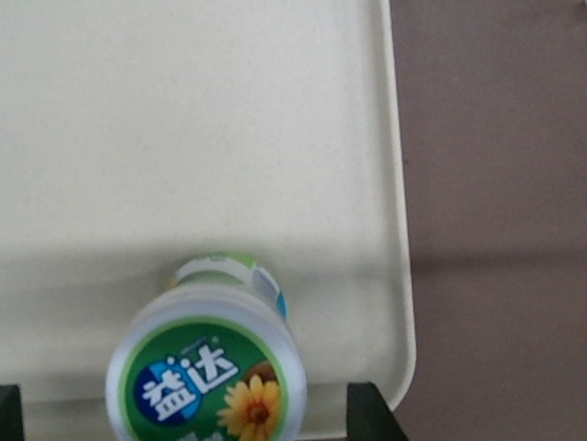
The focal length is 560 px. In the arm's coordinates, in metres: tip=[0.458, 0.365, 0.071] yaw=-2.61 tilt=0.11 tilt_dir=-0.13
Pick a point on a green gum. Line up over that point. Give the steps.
Green gum: at (205, 405)
Where the gripper would land: (189, 389)
Error right in the picture ≈ 0.006 m
Error up in the picture ≈ -0.002 m
Picture right, in the arm's axes = (cos(yaw), sin(yaw)) = (cos(-2.61), sin(-2.61)) = (-0.862, -0.507)
Picture up, in the arm's axes = (-sin(yaw), cos(yaw)) = (0.507, -0.862)
Move = error right · picture right + error up · picture up = 0.006 · (-0.862, -0.507) + (-0.002) · (0.507, -0.862) = (-0.006, -0.001) m
Goal = tip + move = (0.458, 0.365) + (-0.006, -0.001) = (0.452, 0.364) m
Distance to move = √((-0.006)² + (-0.001)²) = 0.006 m
Already lined up (within 0.02 m)? 0.006 < 0.02, so yes
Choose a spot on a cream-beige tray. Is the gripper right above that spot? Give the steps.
Cream-beige tray: at (46, 71)
Where the gripper would land: (189, 389)
Error right in the picture ≈ -0.067 m
Error up in the picture ≈ 0.102 m
Picture right, in the arm's axes = (cos(yaw), sin(yaw)) = (cos(-2.61), sin(-2.61)) = (-0.862, -0.507)
Picture up, in the arm's axes = (-sin(yaw), cos(yaw)) = (0.507, -0.862)
Move = error right · picture right + error up · picture up = -0.067 · (-0.862, -0.507) + 0.102 · (0.507, -0.862) = (0.109, -0.054) m
Goal = tip + move = (0.458, 0.365) + (0.109, -0.054) = (0.567, 0.311) m
Distance to move = √(0.109² + (-0.054)²) = 0.122 m
Lined up (within 0.02 m)? 0.122 ≥ 0.02, so no
